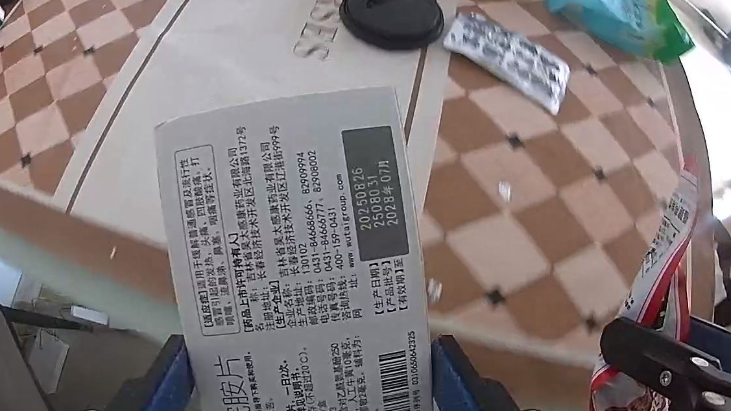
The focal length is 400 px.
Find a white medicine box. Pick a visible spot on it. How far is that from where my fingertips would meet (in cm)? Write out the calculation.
Where the fingertips would meet: at (310, 338), depth ≈ 13.1 cm
White medicine box: at (299, 287), depth ≈ 10.7 cm
Forward = object depth - fingertip depth = 10.7 - 13.1 = -2.4 cm
Right of the fingertips ≈ -0.3 cm
Down from the fingertips ≈ -2.1 cm
Total distance = sqrt(forward^2 + right^2 + down^2) = sqrt((-2.4)^2 + (-0.3)^2 + (-2.1)^2) = 3.2 cm
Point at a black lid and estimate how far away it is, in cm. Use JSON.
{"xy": [391, 4], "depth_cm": 28.9}
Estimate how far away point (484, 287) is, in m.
0.236
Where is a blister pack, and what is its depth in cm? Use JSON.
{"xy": [506, 60], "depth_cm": 28.0}
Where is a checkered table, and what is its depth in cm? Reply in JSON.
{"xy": [536, 196], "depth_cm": 25.3}
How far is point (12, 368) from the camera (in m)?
0.504
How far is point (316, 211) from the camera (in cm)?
10.6
